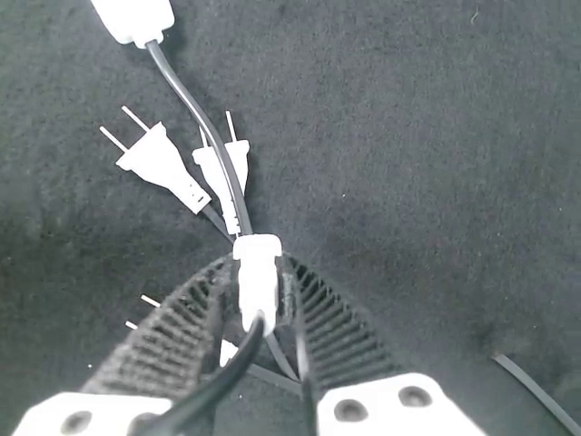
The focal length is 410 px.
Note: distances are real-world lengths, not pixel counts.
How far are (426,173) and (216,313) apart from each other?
131 mm

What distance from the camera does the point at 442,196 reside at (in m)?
0.19

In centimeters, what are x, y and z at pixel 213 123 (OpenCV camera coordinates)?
(-3.2, -4.0, 18.5)

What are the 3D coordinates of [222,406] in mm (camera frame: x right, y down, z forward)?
(-27, 85, 181)

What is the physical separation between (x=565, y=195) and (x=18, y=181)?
24.9 cm

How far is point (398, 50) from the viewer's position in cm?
19.4

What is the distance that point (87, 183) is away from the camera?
17.8 centimetres

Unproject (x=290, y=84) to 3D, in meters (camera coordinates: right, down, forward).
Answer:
(0.002, -0.058, 0.189)

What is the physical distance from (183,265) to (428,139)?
0.13 meters

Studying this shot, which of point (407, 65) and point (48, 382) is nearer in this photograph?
point (48, 382)

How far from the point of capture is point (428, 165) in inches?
7.62

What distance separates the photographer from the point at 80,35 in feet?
0.59

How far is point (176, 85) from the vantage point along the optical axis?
17.4cm

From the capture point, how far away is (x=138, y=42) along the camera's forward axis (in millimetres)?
171

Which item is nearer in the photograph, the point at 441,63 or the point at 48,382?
the point at 48,382

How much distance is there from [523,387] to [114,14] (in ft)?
0.79

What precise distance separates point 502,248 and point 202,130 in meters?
0.15

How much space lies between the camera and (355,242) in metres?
0.19

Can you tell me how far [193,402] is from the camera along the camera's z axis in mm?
75

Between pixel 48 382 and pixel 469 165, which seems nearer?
pixel 48 382

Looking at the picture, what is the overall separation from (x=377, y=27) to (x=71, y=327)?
190 mm
